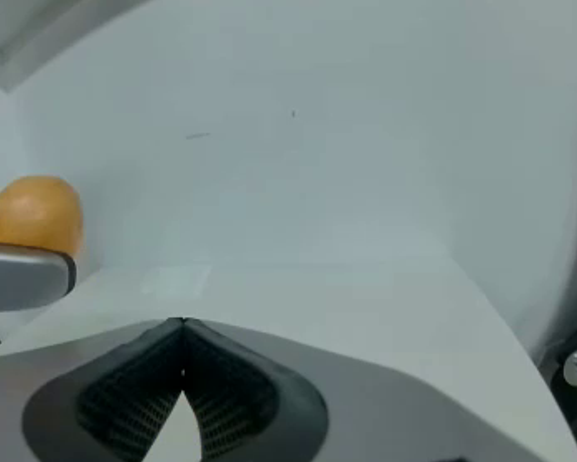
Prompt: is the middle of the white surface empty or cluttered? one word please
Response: empty

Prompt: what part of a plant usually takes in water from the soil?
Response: the roots

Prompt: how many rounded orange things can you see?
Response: just one

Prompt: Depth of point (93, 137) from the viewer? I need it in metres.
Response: about 0.405 metres

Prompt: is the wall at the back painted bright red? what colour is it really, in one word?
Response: white

